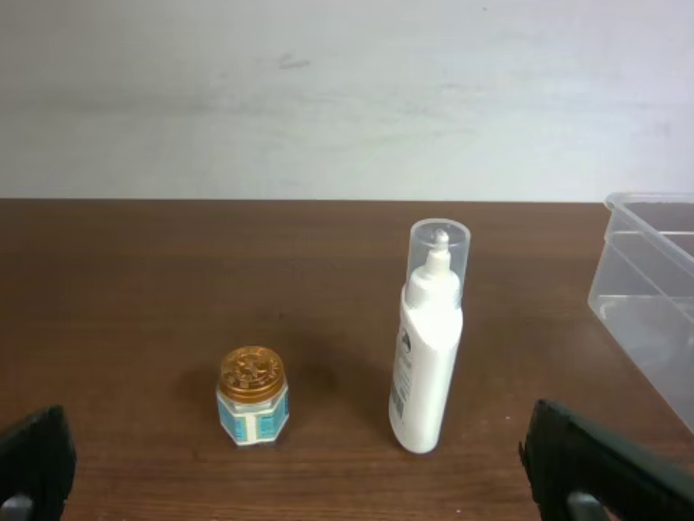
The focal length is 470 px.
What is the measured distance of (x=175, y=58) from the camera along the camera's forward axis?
536mm

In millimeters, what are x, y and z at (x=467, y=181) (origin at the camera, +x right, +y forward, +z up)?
(156, 631, 103)

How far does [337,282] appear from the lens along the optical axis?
45.8 centimetres

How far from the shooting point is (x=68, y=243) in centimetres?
50.5

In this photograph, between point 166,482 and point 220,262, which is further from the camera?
point 220,262

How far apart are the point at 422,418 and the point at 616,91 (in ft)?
1.65

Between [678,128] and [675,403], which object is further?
[678,128]

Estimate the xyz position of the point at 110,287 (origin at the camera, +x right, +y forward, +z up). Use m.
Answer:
(-0.229, 0.433, -0.026)

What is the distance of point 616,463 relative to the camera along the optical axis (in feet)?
0.24

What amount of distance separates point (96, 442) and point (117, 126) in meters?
0.43

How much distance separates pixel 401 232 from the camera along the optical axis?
21.96 inches

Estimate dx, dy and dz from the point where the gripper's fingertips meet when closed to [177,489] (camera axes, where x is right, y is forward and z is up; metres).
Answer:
(-0.087, 0.164, -0.097)

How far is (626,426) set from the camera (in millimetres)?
321

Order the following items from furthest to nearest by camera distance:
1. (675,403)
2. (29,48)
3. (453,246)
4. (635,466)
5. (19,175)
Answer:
(19,175) > (29,48) > (675,403) > (453,246) > (635,466)

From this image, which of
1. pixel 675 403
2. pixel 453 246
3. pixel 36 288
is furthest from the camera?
pixel 36 288

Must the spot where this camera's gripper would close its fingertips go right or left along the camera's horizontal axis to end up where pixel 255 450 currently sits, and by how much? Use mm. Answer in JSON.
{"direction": "left", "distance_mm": 47}

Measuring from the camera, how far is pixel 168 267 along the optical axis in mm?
470

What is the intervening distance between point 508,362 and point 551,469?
295 millimetres

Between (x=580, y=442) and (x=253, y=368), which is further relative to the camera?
(x=253, y=368)

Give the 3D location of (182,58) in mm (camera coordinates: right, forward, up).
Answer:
(-194, 537, 238)

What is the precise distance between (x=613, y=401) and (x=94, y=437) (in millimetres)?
349

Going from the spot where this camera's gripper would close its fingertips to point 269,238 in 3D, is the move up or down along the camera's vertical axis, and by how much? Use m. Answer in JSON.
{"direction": "up", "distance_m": 0.060}

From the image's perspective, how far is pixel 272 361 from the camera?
0.28 m

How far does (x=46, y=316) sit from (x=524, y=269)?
45.7cm

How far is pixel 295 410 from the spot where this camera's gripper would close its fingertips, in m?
0.23

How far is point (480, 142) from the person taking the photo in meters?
0.60

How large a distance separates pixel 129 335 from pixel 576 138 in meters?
0.56
